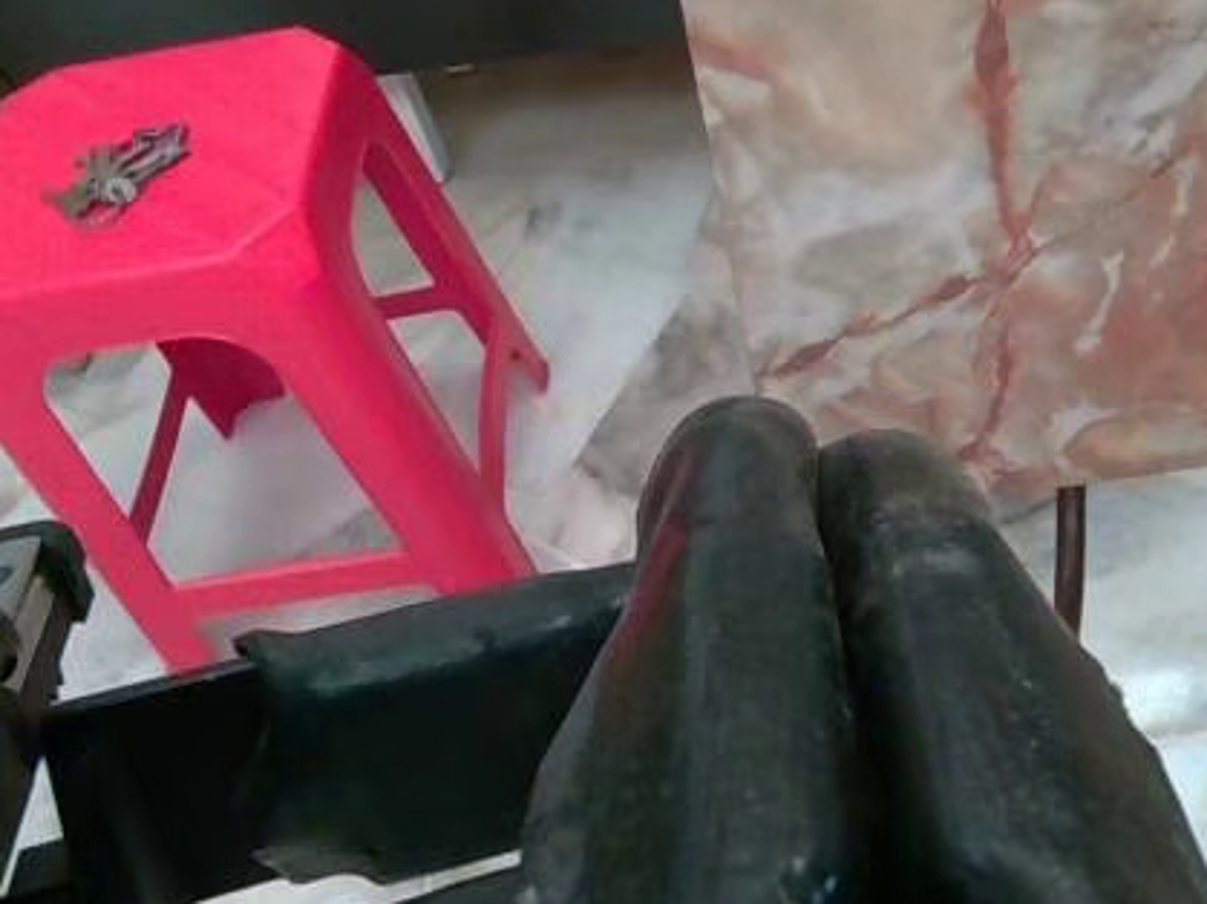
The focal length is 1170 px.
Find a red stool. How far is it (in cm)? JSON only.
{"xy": [211, 251], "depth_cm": 74.6}
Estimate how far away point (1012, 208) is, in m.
0.601
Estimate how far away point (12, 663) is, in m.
0.121
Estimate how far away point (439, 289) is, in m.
1.078
